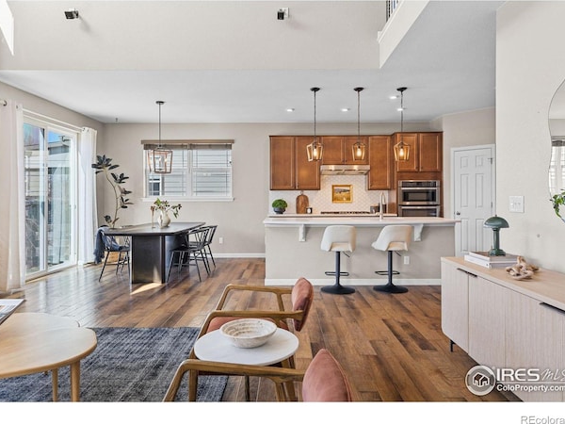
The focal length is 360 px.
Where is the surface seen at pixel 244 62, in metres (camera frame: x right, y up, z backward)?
(-0.46, 1.80, -4.33)

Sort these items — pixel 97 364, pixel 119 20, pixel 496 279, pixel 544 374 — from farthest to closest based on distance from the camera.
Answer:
pixel 119 20, pixel 97 364, pixel 496 279, pixel 544 374

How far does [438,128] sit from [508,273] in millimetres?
5512

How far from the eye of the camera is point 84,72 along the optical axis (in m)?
4.39

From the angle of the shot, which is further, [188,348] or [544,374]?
[188,348]

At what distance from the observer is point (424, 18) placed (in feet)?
10.1

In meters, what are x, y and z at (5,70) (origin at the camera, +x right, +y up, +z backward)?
(-3.35, 1.71, -4.31)

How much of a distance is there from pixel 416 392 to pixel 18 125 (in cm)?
557

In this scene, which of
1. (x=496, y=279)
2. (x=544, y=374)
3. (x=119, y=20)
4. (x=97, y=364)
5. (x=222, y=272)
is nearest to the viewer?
(x=544, y=374)

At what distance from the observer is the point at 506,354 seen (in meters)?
2.02

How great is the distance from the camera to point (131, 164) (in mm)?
7498

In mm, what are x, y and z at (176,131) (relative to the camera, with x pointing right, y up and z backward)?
(-2227, 1692, -7513)

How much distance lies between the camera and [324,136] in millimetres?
7144

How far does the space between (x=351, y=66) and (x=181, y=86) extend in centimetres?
234

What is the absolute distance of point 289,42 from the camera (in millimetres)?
4294

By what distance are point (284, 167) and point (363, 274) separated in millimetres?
2925

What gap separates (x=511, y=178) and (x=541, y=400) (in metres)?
1.55

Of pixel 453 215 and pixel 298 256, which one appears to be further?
pixel 453 215

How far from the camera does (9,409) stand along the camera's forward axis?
110 centimetres

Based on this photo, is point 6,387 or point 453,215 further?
point 453,215

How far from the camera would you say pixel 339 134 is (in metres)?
7.44

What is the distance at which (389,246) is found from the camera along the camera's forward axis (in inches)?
180

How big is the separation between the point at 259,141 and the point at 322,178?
1522 millimetres
